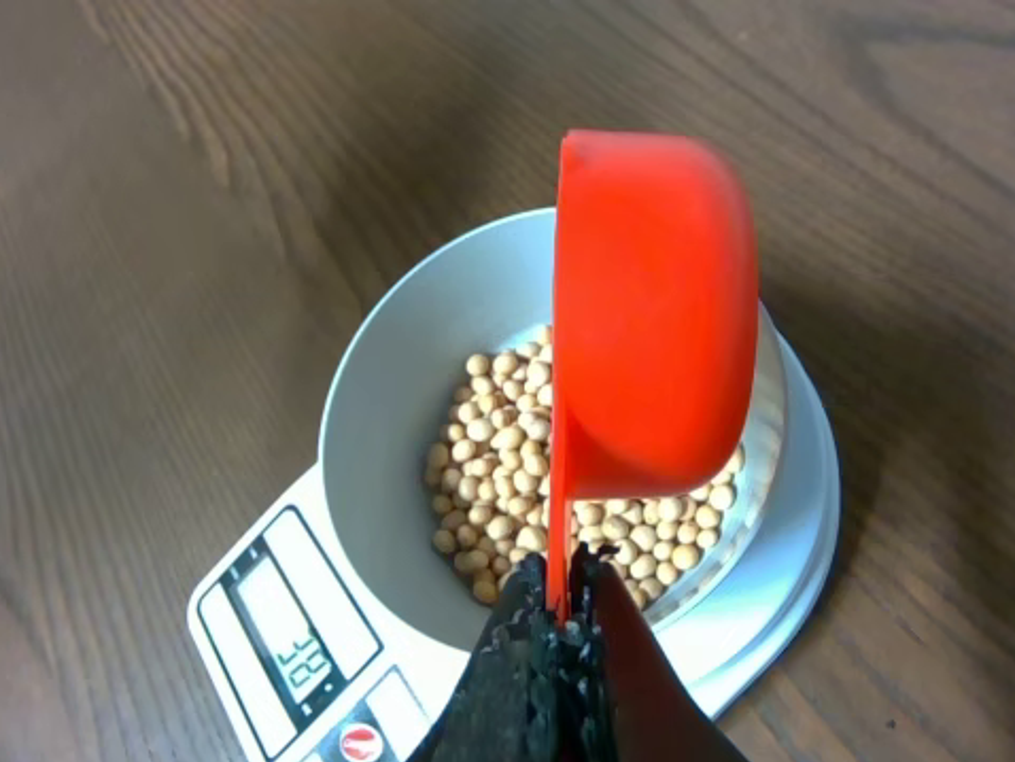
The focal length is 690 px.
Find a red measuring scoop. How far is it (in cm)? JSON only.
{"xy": [657, 253], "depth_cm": 9.8}
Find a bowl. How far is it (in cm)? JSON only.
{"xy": [461, 308], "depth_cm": 21.2}
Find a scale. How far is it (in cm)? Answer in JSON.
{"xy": [334, 682], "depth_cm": 22.5}
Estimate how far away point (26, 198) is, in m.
0.435
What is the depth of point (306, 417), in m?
0.298
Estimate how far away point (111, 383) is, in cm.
34.2
